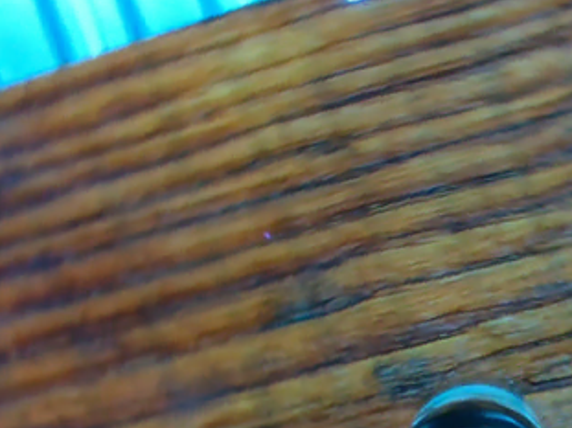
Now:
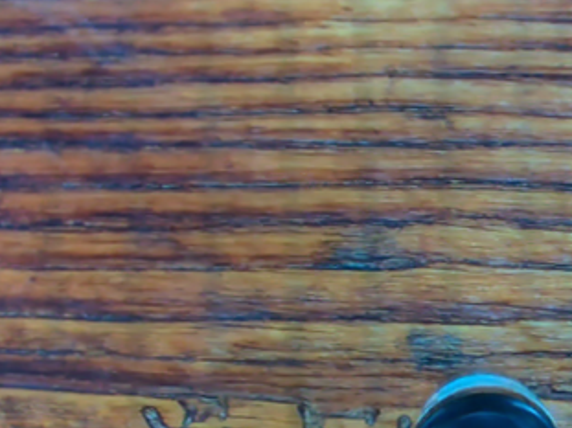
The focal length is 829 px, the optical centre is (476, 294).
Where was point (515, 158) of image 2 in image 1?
[427, 166]
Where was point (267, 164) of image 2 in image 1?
[186, 243]
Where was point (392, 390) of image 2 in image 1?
[374, 427]
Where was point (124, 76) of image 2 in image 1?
[23, 199]
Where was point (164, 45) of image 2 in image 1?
[52, 158]
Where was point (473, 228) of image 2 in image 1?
[406, 246]
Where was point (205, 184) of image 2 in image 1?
[131, 280]
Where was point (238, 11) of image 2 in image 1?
[113, 105]
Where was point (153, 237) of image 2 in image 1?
[97, 345]
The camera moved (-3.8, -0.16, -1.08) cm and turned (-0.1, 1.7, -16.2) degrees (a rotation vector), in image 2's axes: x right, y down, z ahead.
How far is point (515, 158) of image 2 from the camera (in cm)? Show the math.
Same point in image 1: (427, 166)
Lens distortion: small
Without the rotation = (427, 166) rotated by (0.1, -1.7, 16.2) degrees = (441, 152)
Shift in x = 441 - 515 = -74 px
Pixels from centre = 441 - 476 = -35 px
Depth = (focal length * move right - pixels from centre * move ahead) / shift = (829 * (-3.8) - (-35) * (-1.08)) / (-74) = (-3150.2 - 37.8) / (-74) = -3188 / (-74) = 43.1 cm
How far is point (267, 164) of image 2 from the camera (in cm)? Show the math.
Same point in image 1: (186, 243)
Lens distortion: small
Without the rotation = (186, 243) rotated by (0.1, -1.7, 16.2) degrees = (185, 158)
Shift in x = 185 - 267 = -82 px
Pixels from centre = 185 - 476 = -291 px
Depth = (focal length * move right - pixels from centre * move ahead) / shift = (829 * (-3.8) - (-291) * (-1.08)) / (-82) = (-3150.2 - 314.28) / (-82) = -3464.48 / (-82) = 42.2 cm
